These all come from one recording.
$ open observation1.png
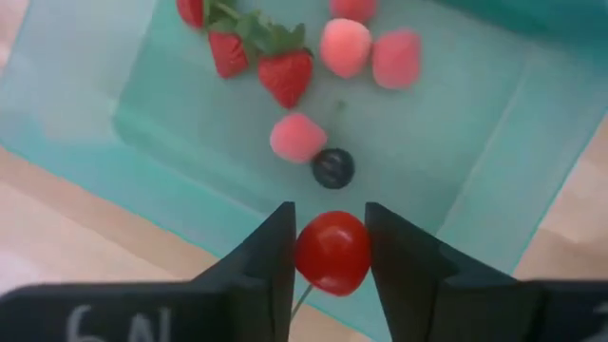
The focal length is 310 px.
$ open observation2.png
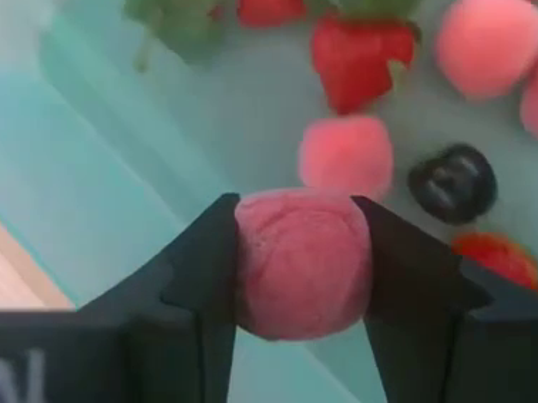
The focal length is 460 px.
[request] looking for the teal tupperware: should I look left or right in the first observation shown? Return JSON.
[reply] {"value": "right"}
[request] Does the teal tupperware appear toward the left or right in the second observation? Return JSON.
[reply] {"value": "left"}
